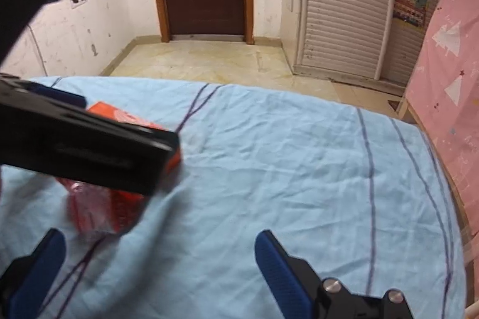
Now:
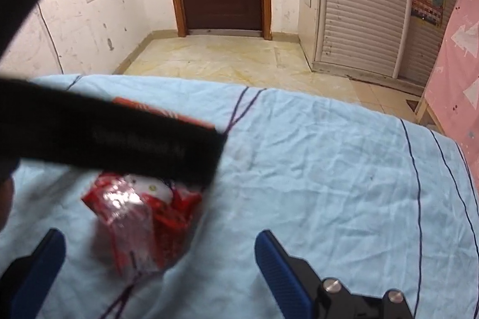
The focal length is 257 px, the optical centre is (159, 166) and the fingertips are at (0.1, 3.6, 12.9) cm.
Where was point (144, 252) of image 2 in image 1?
[101, 216]
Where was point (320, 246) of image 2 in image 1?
[263, 216]
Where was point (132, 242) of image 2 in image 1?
[90, 206]
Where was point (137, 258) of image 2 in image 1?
[95, 220]
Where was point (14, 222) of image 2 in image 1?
[1, 203]
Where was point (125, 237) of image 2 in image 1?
[85, 203]
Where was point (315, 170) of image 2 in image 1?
[262, 152]
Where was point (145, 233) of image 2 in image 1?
[102, 199]
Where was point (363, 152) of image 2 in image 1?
[312, 137]
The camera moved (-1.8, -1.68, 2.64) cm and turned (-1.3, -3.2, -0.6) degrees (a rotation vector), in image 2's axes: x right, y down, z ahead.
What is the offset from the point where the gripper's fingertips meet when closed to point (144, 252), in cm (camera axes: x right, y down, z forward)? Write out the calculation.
Match in image 1: (101, 216)
Lens distortion: small
With the camera's turn undone = (101, 216) rotated by (1.3, 3.2, 0.6) degrees = (116, 209)
Shift in y = 209 - 252 = -43 px
Pixels from centre = 209 - 166 = 43 px
Depth = (focal length · move down - pixels from centre · move ahead) / shift = (257 · (-1.68) - 43 · 2.64) / (-43) = (-431.76 - 113.52) / (-43) = -545.28 / (-43) = 12.7 cm
Right of the camera ≈ -0.8 cm
Down from the camera ≈ 4.4 cm
Offset = (right, down, depth) - fingertips = (-0.8, 4.4, 12.7) - (0.1, 3.6, 12.9) = (-0.9, 0.8, -0.2) cm
Is that point where the fingertips would close? yes
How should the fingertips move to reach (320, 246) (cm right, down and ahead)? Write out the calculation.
Match in image 1: (263, 216)
Lens distortion: too large to triangulate
Depth ≈ 11.9 cm
Right of the camera ≈ 9.0 cm
Down from the camera ≈ 4.5 cm
Offset = (right, down, depth) - fingertips = (9.0, 4.5, 11.9) - (0.1, 3.6, 12.9) = (8.9, 0.9, -1.0) cm
Is that point where the fingertips would close? no
